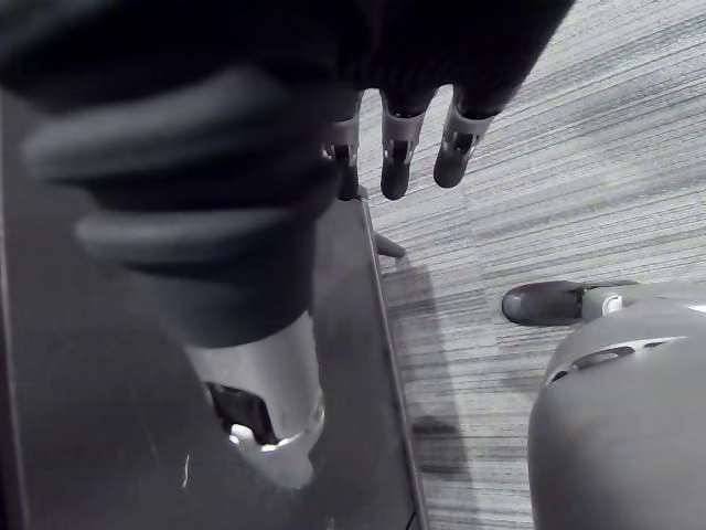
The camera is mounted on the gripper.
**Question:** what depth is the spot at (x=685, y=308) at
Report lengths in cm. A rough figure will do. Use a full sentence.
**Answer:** Along the camera's viewing axis, the spot at (x=685, y=308) is 20 cm out.

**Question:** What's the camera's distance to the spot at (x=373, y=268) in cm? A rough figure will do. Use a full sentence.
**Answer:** The range from the camera to the spot at (x=373, y=268) is 44 cm.

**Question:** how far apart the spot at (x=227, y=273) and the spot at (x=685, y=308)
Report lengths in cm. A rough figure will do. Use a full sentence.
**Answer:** From the spot at (x=227, y=273) to the spot at (x=685, y=308) it is 27 cm.

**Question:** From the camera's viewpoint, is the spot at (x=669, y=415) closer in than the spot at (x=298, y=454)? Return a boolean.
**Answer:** false

